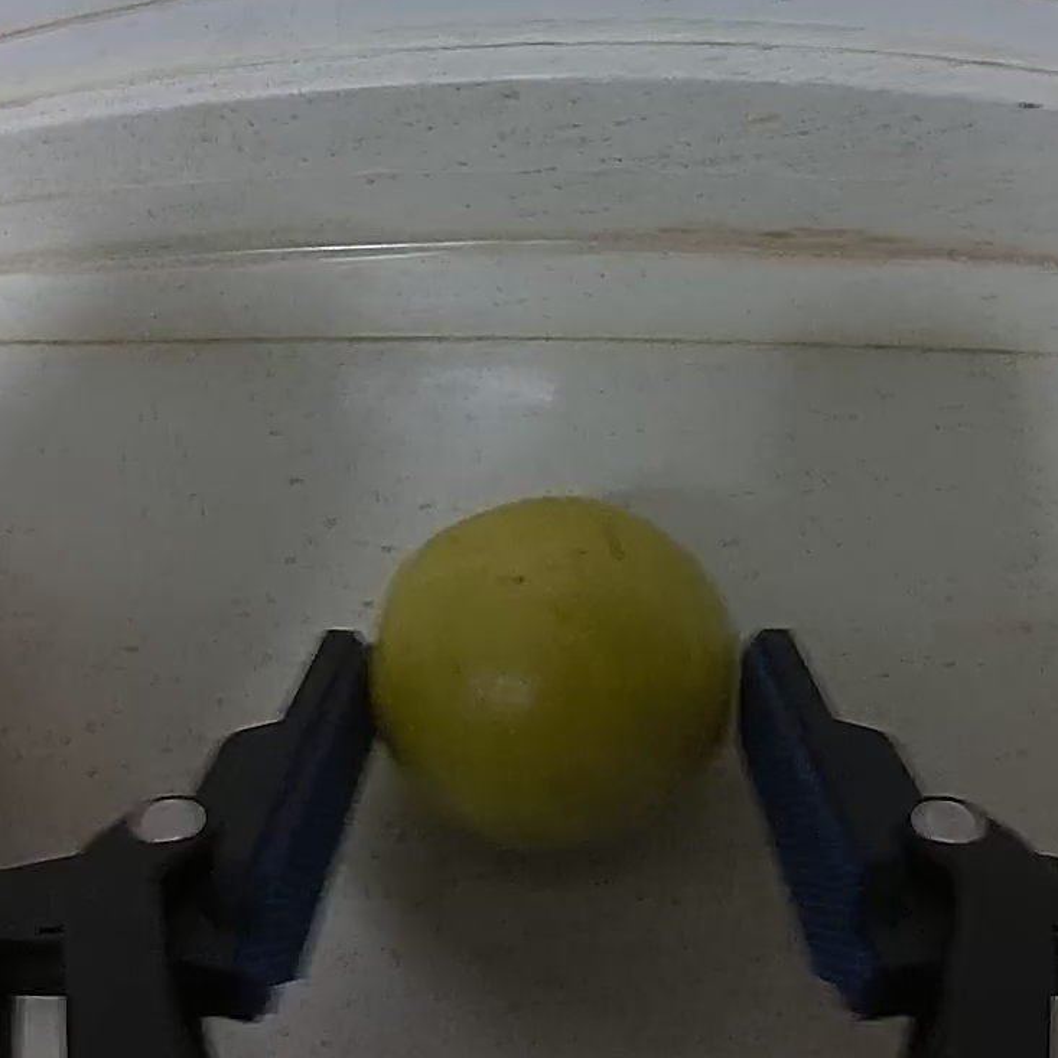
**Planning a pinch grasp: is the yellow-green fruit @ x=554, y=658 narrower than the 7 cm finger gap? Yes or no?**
yes

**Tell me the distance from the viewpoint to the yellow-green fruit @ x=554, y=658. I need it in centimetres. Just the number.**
9.4

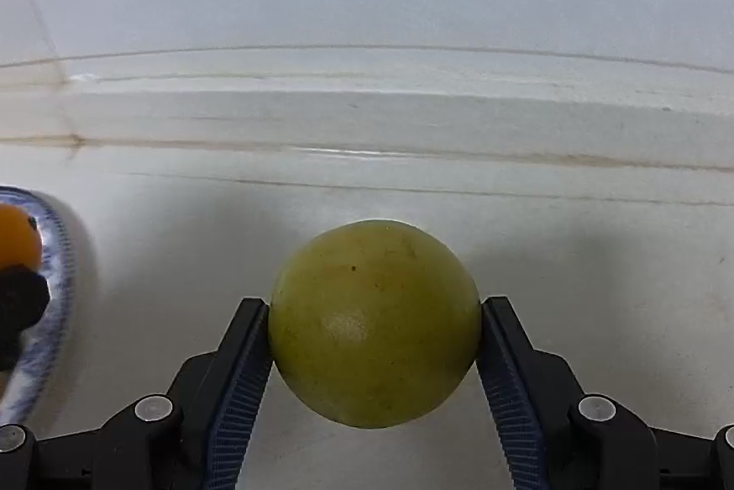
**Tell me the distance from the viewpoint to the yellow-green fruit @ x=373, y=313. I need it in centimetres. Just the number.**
9.6

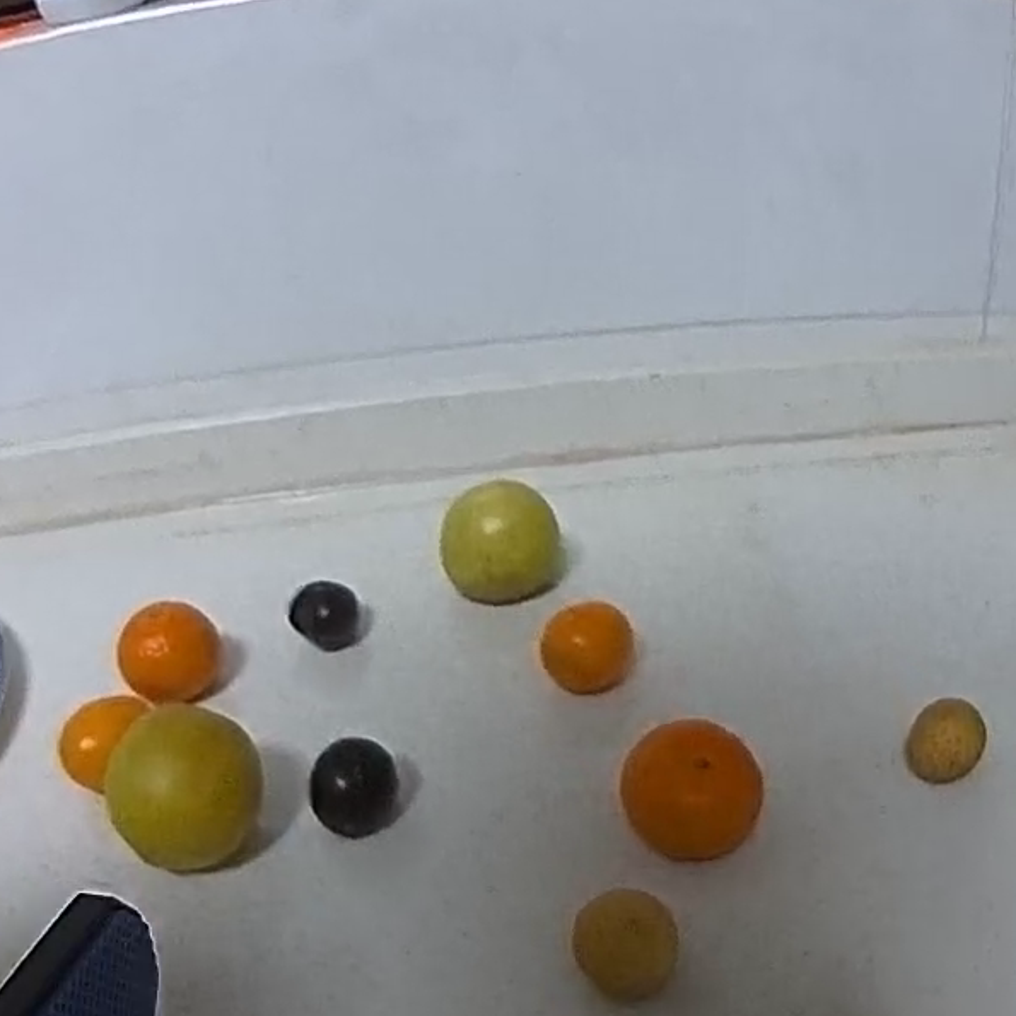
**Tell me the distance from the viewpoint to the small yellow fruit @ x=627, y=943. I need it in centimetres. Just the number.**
25.5

